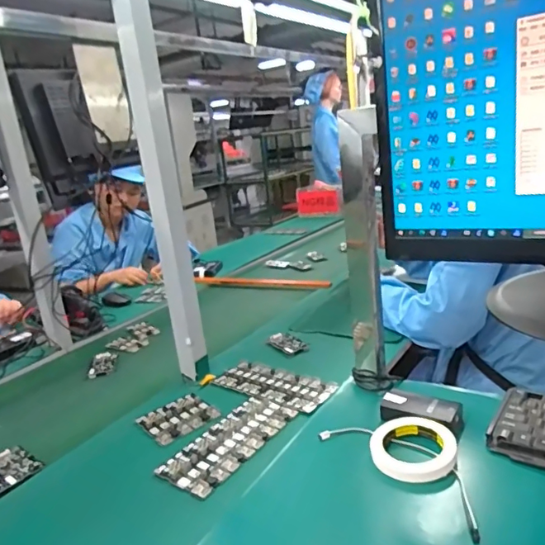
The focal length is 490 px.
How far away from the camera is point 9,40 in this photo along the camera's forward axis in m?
1.097

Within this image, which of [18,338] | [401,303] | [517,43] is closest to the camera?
[517,43]

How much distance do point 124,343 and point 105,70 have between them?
70.7 centimetres

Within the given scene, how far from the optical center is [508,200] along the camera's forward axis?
1.875 ft

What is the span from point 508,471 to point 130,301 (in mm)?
1187

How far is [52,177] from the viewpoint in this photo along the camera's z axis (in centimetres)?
124.0

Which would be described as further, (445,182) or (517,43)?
(445,182)

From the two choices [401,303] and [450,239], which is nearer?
[450,239]

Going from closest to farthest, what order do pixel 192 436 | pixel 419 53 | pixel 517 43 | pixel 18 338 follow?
pixel 517 43 → pixel 419 53 → pixel 192 436 → pixel 18 338

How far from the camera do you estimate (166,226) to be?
0.860m

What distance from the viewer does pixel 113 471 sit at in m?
0.726

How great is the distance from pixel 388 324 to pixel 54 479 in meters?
0.691

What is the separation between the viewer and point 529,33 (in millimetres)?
515

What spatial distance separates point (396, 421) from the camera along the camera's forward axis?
67.4cm

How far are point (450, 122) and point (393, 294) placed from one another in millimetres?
562

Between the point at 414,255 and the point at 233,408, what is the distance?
0.405 meters

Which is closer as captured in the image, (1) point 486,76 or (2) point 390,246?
(1) point 486,76

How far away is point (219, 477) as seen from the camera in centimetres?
67.1

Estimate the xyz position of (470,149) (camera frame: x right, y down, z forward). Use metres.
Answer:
(0.233, -0.145, 0.579)

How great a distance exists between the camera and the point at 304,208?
2623 millimetres

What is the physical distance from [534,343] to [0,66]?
1293 mm

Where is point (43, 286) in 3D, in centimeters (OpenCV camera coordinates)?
(-53.2, 3.2, 114.1)

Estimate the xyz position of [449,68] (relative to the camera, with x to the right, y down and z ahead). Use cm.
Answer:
(20.4, -23.4, 56.6)
